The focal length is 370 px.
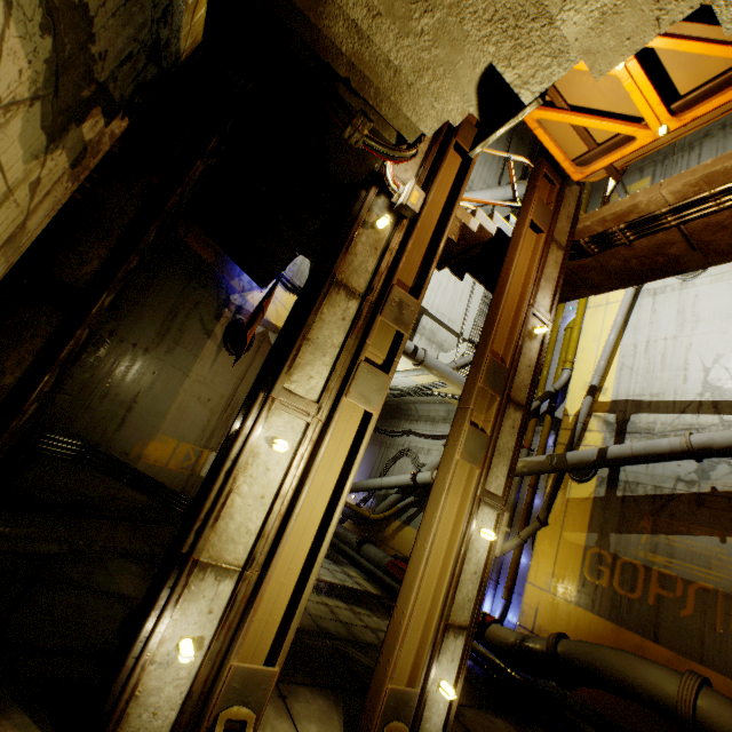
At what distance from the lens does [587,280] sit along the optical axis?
7.77 meters

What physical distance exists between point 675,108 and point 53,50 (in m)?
6.39

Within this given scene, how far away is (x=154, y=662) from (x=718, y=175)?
28.1ft

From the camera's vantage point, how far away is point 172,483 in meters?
7.49

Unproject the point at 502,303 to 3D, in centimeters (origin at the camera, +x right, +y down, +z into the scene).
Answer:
(198, -90, 531)

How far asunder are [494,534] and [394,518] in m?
11.6

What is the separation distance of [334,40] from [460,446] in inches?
163

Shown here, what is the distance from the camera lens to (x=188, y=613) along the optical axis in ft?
10.1

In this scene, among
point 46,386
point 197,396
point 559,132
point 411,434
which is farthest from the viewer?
point 411,434

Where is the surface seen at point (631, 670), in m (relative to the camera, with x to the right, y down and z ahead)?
(4.83, 5.54, 6.65)

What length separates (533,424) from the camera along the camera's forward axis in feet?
40.7

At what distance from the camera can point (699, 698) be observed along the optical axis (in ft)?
19.4

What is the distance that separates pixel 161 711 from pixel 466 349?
11586 millimetres

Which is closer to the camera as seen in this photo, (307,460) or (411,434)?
(307,460)

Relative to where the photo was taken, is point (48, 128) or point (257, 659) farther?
point (257, 659)

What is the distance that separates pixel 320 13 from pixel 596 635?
459 inches

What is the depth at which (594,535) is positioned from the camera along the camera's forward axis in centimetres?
928

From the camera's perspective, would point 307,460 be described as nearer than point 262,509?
No

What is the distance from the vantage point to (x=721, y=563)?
7277 mm

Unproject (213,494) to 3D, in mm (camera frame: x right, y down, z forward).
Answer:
(-1363, 1149, 3268)

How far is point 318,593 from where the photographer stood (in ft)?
28.5

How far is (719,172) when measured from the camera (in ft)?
16.5

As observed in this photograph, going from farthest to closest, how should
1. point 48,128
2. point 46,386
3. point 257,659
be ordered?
point 257,659 > point 46,386 > point 48,128
